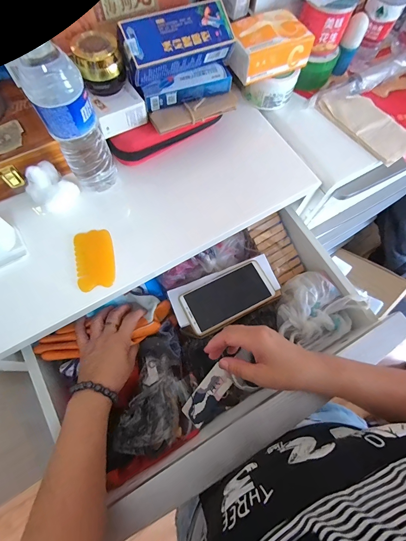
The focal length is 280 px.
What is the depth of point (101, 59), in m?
0.350
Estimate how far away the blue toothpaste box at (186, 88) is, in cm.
42.4
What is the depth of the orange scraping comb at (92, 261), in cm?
40.7
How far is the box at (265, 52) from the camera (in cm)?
45.0
